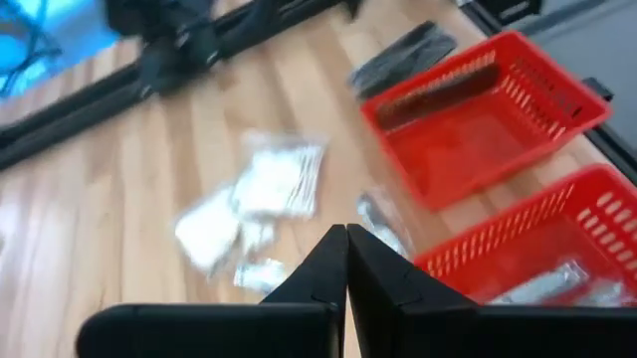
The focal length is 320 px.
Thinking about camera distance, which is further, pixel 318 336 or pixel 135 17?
pixel 135 17

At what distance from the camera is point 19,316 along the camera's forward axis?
1.211ft

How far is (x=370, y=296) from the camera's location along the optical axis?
0.243ft

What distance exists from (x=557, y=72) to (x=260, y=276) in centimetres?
30.8

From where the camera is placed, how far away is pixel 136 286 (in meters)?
0.342

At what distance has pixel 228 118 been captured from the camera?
16.34 inches

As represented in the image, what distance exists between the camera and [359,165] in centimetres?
33.1

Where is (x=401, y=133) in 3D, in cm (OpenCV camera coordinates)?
(8.3, -4.9, 33.0)

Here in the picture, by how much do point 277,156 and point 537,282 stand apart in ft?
0.834

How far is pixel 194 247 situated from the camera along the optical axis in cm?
32.2

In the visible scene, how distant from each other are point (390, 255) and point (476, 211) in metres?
0.231

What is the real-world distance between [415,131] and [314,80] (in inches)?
5.92

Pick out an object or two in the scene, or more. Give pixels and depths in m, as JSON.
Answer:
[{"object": "silvery sachet", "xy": [373, 218], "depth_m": 0.295}]

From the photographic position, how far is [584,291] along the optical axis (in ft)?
0.742

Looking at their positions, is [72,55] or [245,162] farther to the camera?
[72,55]

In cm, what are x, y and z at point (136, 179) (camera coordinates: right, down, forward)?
(-23.8, -0.3, 41.4)

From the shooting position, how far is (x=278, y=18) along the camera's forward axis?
17.74 inches
